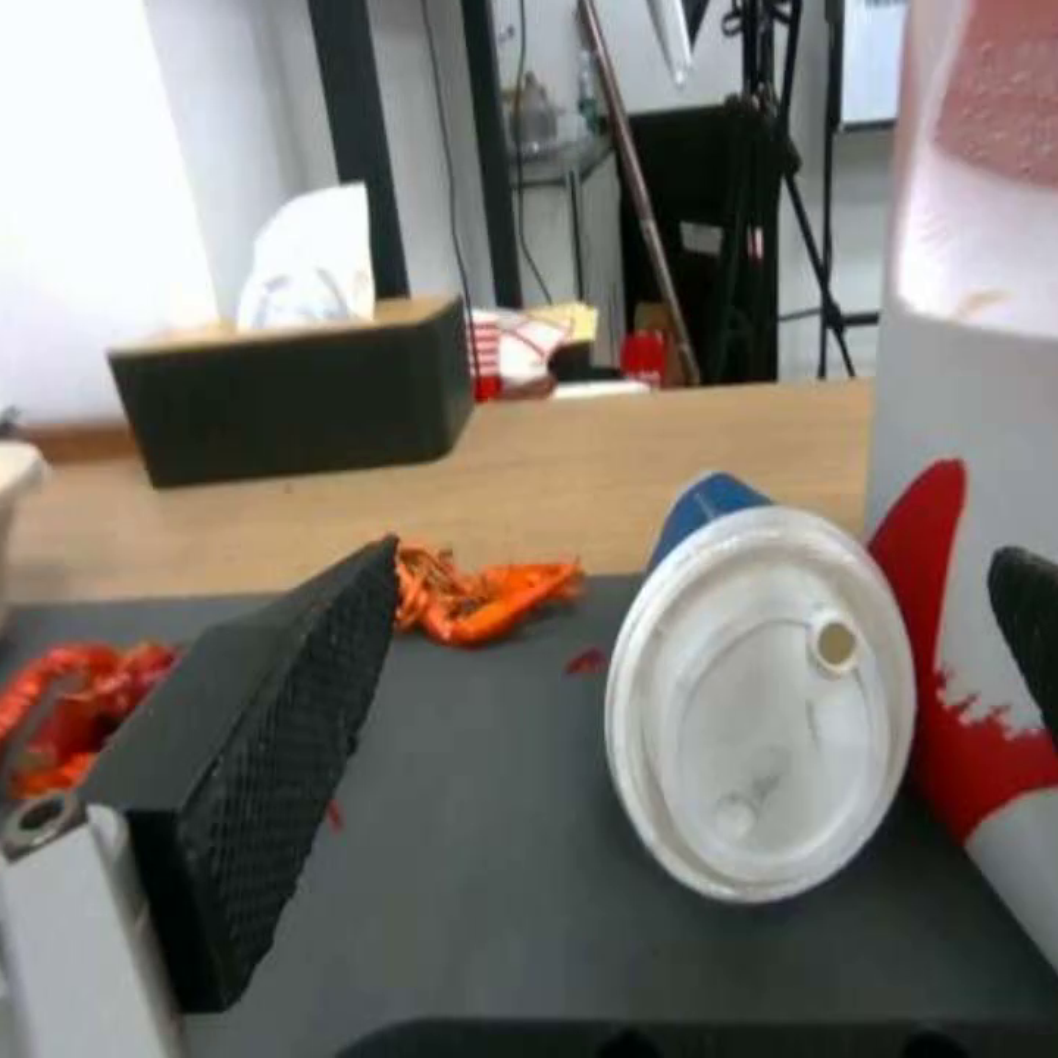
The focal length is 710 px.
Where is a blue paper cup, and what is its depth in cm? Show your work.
Pixel: (754, 697)
Edge pixels: (616, 643), (906, 766)
Apparent size = sqrt((906 - 616)^2 + (766 - 643)^2) = 315 px
Physical size: about 8.9 cm
Distance from the camera = focal length * physical size / apparent size = 710 * 8.9 / 315 = 20.1 cm
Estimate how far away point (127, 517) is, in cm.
50.5
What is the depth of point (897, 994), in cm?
19.7
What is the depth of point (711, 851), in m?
0.21
